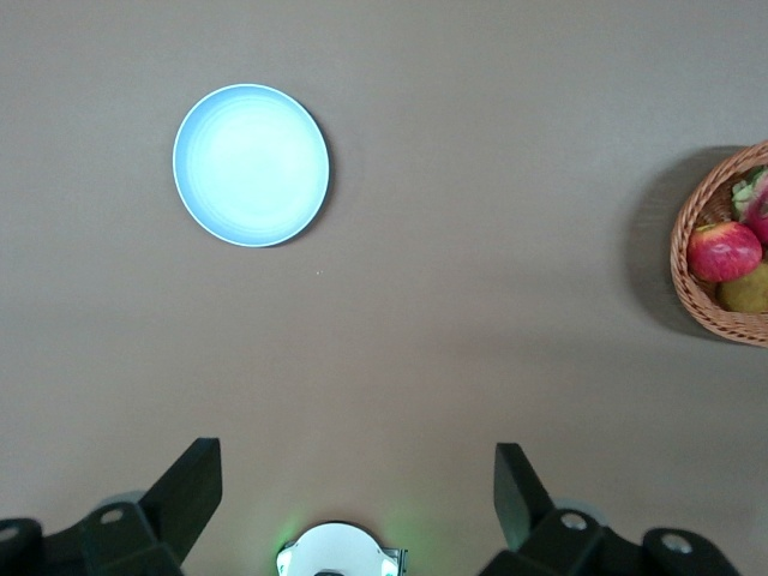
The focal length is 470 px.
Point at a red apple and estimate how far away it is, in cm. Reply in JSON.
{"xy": [724, 249], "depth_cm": 52.9}
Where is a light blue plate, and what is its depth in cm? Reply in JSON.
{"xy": [252, 168], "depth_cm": 59.9}
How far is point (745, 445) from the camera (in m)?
0.66
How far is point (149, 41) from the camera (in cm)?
57.7
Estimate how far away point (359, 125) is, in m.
0.59
